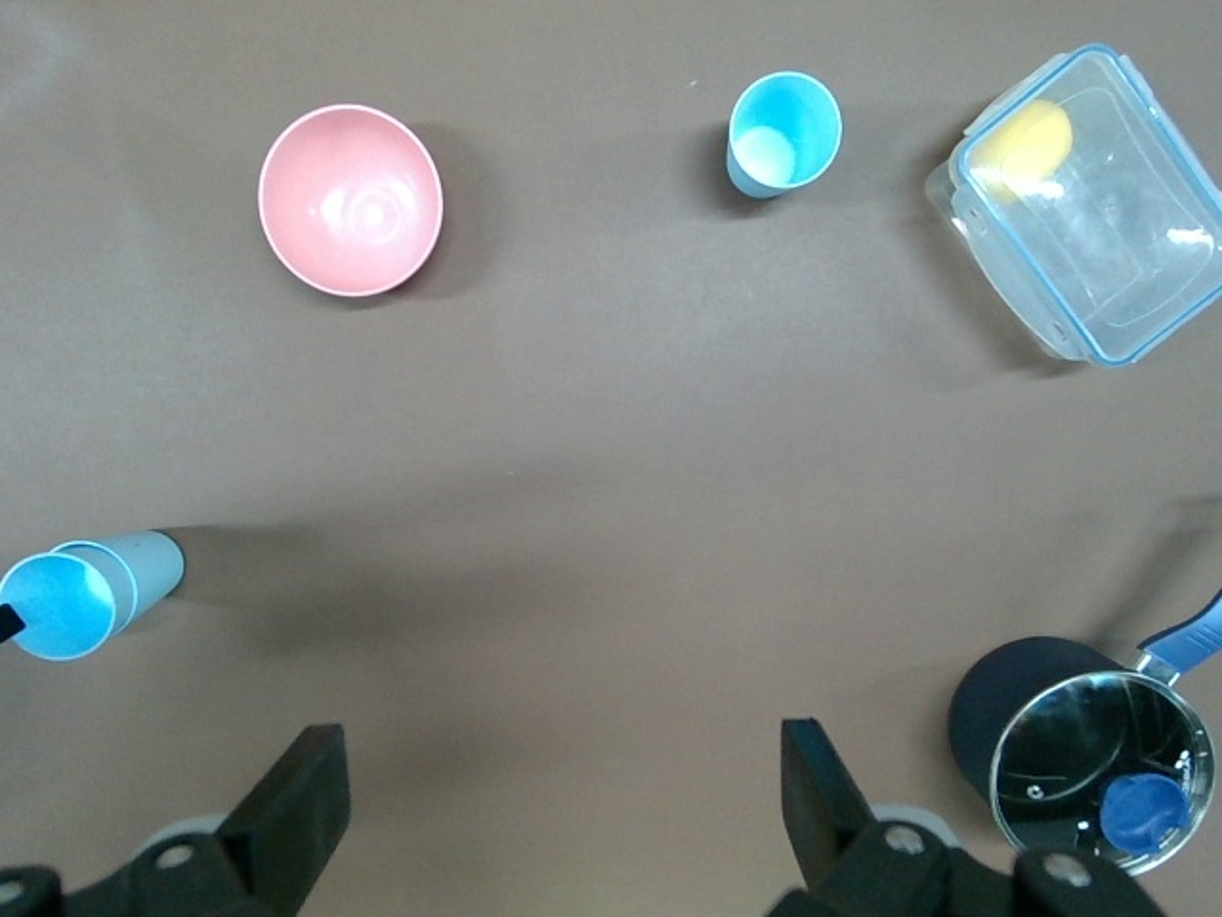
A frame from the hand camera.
Teleop here, how wide is the cup at [787, 125] so I can set the jaws, in m? Approximately 0.082 metres.
